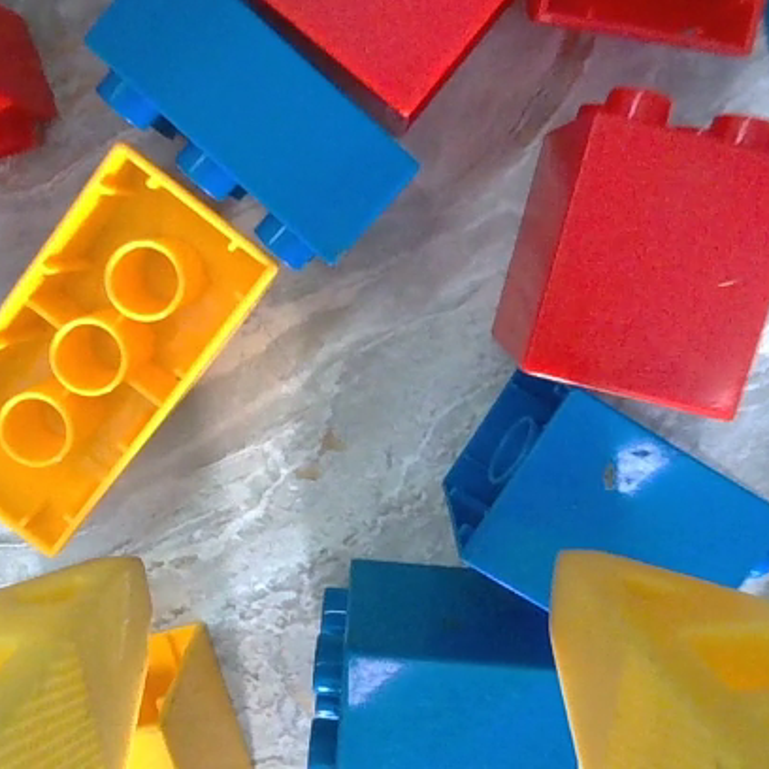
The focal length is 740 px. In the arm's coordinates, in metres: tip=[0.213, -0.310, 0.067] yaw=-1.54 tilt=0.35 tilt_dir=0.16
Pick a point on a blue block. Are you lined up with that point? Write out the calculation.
Blue block: pixel (440, 675)
Going straight down, the gripper lands at: (358, 474)
Error right in the image ≈ 0.013 m
Error up in the image ≈ -0.022 m
Image right, in the arm's axes = (cos(yaw), sin(yaw)) = (cos(-1.54), sin(-1.54)) = (0.031, -1.000)
Image up, in the arm's axes = (-sin(yaw), cos(yaw)) = (1.000, 0.031)
Move = error right × image right + error up × image up = 0.013 × (0.031, -1.000) + (-0.022) × (1.000, 0.031) = (-0.022, -0.014) m
New position = tip + move = (0.213, -0.310) + (-0.022, -0.014) = (0.191, -0.324) m
Distance to move = √((-0.022)² + (-0.014)²) = 0.026 m
Lined up (within 0.02 m)? 0.026 ≥ 0.02, so no
